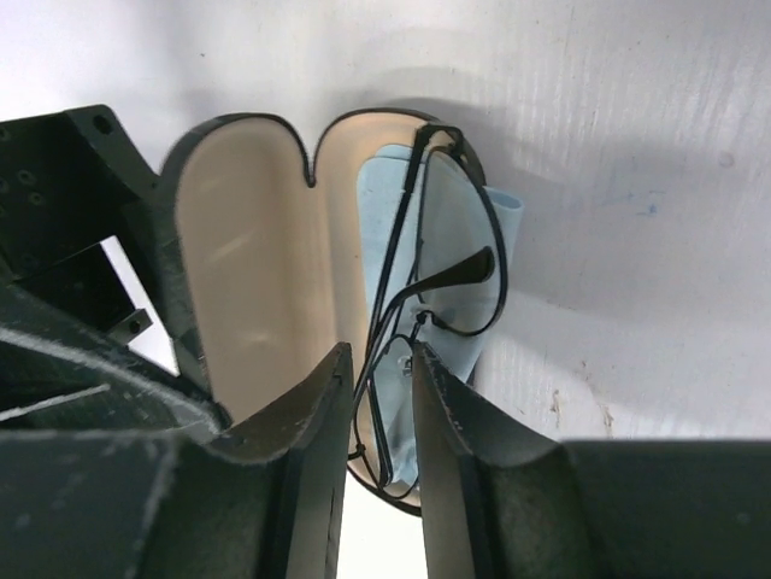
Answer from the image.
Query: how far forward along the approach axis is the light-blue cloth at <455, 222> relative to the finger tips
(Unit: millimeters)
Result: 26 millimeters
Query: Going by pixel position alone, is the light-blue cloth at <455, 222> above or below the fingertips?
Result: Above
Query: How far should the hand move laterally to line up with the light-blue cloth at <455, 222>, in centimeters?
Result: Right: 2.2 centimeters
